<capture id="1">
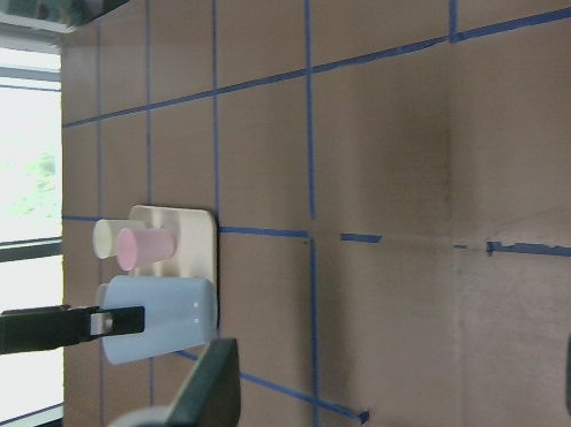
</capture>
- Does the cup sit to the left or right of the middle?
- Left
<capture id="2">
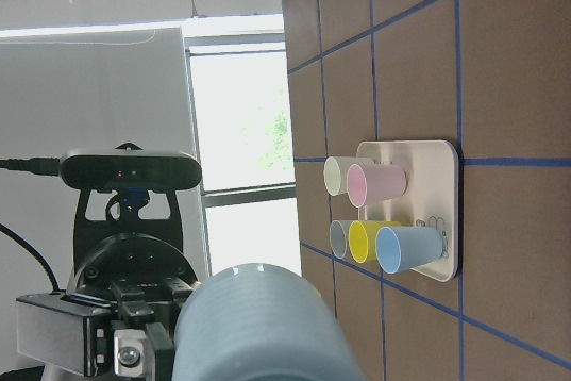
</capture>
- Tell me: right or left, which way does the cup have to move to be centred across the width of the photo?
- Left
